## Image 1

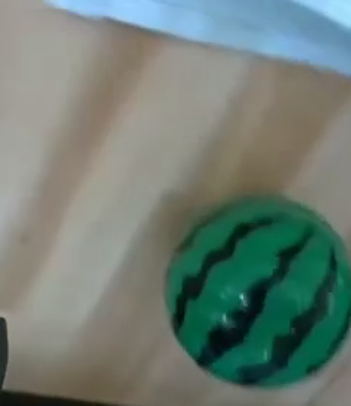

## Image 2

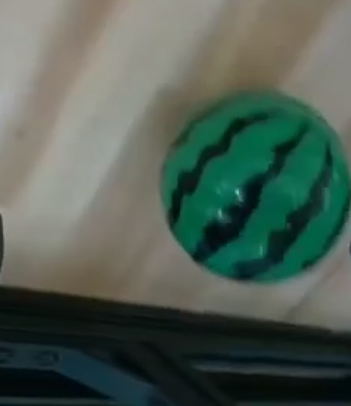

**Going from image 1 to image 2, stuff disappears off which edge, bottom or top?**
top

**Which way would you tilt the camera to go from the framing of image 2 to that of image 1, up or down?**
up

